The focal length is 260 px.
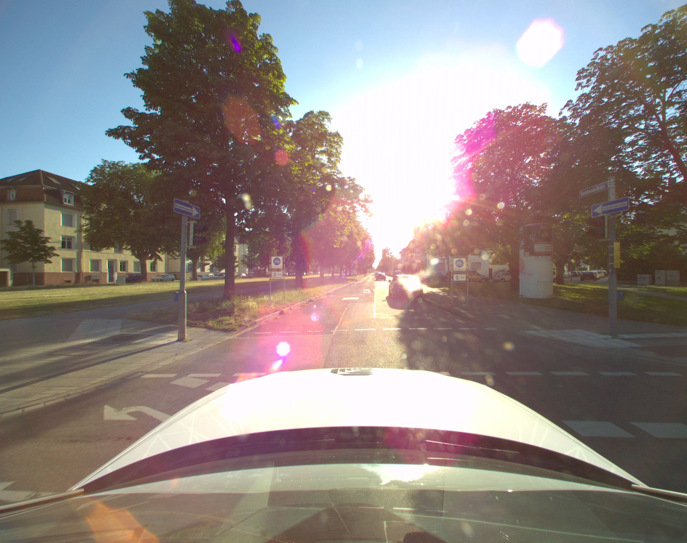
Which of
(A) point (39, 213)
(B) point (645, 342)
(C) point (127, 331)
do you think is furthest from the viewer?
(A) point (39, 213)

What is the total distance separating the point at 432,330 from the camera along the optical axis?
700 centimetres

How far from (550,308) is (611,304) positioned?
9.81 ft

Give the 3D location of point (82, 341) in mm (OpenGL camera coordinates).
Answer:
(-6303, -1681, -6090)

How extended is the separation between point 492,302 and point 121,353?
14.1 m

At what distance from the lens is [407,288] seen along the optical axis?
14.5 meters

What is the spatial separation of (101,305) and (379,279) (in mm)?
39937

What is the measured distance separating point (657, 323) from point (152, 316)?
51.3 ft

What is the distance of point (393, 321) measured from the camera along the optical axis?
844 cm

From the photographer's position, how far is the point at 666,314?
840cm

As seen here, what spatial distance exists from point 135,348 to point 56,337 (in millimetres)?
2938

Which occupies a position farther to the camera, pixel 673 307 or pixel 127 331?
pixel 673 307

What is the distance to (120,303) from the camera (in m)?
13.8

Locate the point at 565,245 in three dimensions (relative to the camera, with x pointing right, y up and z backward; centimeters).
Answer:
(1956, 217, -2318)

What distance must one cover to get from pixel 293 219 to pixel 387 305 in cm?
1372

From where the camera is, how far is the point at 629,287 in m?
23.8

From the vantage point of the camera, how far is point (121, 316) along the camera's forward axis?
9208mm

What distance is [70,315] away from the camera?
30.8 feet

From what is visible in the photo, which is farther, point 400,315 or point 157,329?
point 400,315

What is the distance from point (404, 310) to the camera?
1103 centimetres

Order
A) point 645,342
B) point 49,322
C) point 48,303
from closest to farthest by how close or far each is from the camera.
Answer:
point 645,342
point 49,322
point 48,303

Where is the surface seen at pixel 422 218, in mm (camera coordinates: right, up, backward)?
(7863, 5413, -27162)

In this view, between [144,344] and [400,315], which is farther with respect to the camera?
[400,315]
